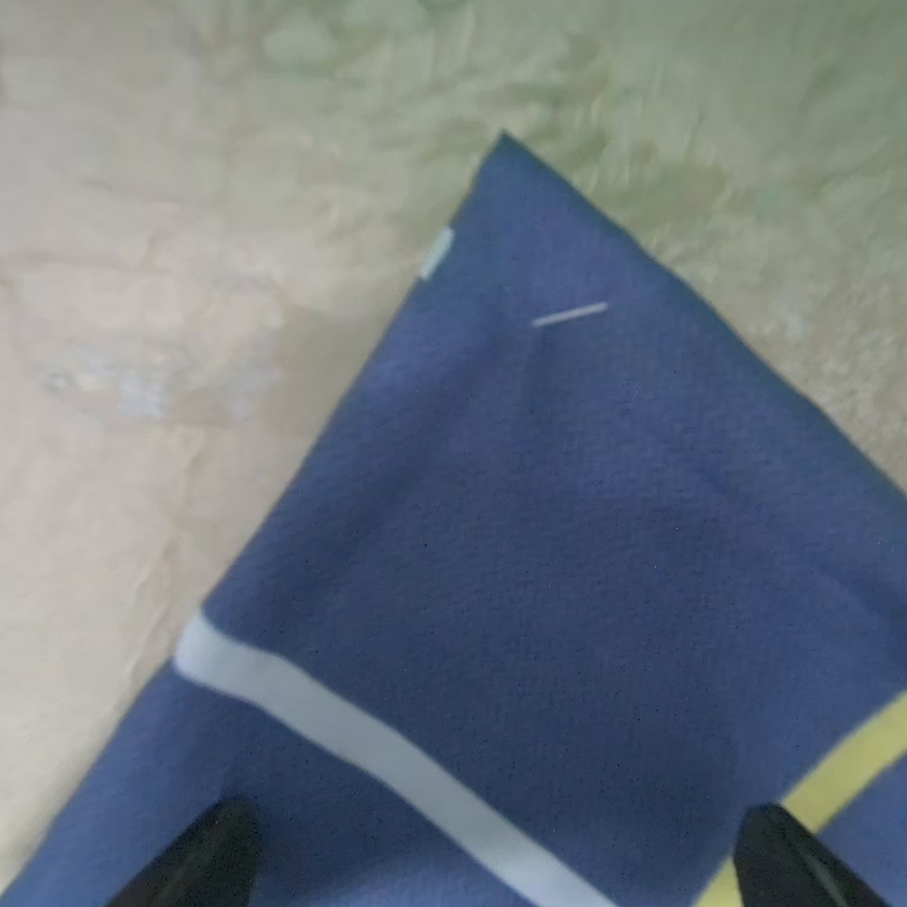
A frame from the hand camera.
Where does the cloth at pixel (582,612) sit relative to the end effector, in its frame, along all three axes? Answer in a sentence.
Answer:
The fingertips need to go 1.5 centimeters right, 2.5 centimeters up and 2.5 centimeters forward.
